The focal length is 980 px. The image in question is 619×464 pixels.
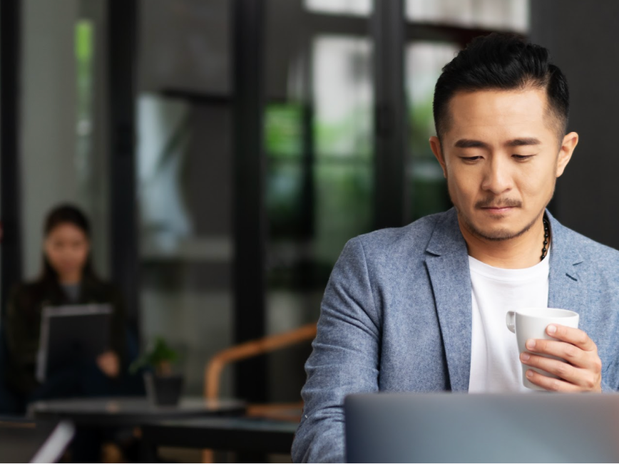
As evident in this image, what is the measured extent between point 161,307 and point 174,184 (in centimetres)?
74

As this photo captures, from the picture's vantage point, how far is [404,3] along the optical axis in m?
4.78

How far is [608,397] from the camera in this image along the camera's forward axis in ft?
3.99

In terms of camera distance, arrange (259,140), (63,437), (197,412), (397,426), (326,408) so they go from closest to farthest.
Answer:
(397,426)
(326,408)
(63,437)
(197,412)
(259,140)

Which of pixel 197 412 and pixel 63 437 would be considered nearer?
pixel 63 437

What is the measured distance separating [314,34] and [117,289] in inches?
66.1

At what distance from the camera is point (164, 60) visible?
5749mm

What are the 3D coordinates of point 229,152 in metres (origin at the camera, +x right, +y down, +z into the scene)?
(-0.44, -0.44, 5.41)

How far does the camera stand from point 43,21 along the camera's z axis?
21.1 feet

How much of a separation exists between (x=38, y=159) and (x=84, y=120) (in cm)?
46

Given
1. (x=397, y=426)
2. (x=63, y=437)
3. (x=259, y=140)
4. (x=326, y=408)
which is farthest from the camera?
(x=259, y=140)

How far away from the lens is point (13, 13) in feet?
21.3

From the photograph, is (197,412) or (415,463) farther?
(197,412)

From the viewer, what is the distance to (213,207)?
560 cm

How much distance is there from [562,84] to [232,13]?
146 inches

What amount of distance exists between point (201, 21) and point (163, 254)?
138 centimetres

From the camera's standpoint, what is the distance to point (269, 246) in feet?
17.1

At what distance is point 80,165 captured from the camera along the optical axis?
6226mm

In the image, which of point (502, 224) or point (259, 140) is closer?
point (502, 224)

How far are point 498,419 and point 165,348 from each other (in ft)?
9.31

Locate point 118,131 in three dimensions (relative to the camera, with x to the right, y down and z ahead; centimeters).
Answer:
(-114, -60, 584)

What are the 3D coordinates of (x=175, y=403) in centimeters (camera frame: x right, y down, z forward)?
(-54, 69, 394)

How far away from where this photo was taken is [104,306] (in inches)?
198
